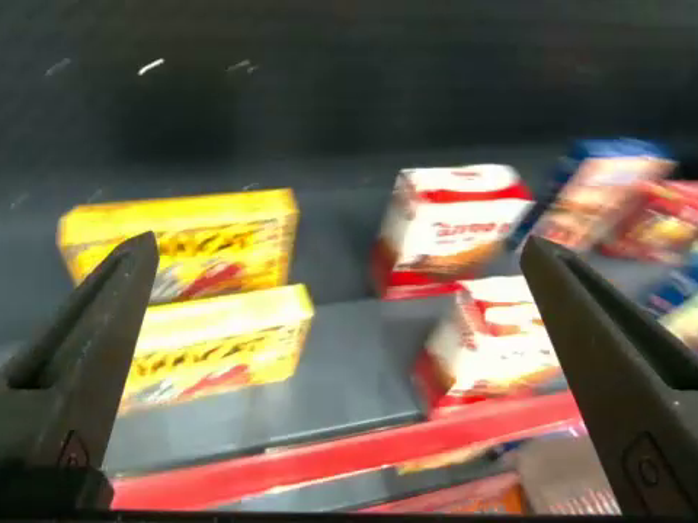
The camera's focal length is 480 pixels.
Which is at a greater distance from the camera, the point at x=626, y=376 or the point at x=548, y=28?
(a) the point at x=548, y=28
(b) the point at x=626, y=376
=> (a) the point at x=548, y=28
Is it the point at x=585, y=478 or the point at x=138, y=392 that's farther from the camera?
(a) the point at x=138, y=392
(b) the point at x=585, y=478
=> (b) the point at x=585, y=478
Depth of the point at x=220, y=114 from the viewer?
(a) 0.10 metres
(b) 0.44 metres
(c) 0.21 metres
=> (b) 0.44 metres
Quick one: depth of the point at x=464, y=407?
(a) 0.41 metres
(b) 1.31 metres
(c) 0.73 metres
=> (a) 0.41 metres
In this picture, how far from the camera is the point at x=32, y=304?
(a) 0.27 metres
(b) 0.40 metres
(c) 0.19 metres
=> (b) 0.40 metres
